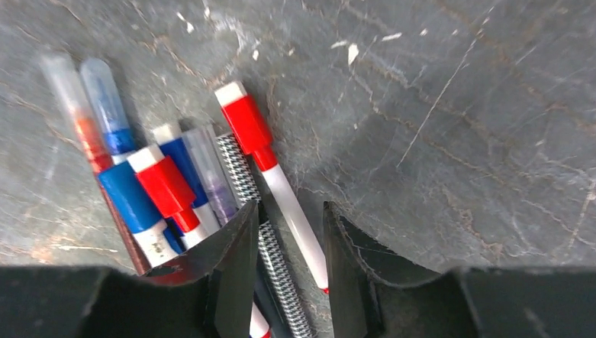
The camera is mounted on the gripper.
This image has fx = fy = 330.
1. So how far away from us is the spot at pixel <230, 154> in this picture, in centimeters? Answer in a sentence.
The estimated depth of the spot at pixel <230, 154> from the camera is 15.2 centimeters.
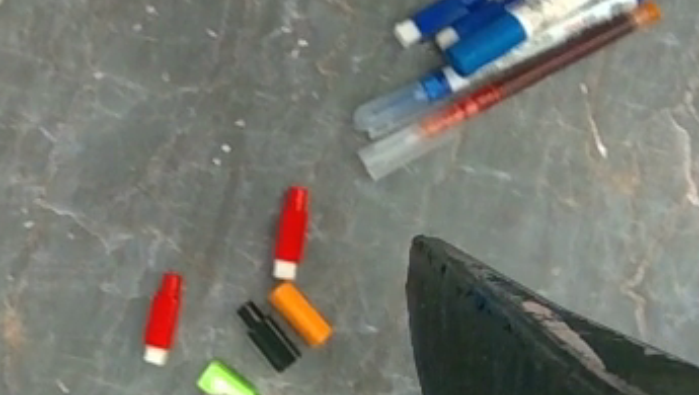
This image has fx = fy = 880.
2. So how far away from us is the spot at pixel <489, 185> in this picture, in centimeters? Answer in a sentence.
The estimated depth of the spot at pixel <489, 185> from the camera is 40.9 centimeters.
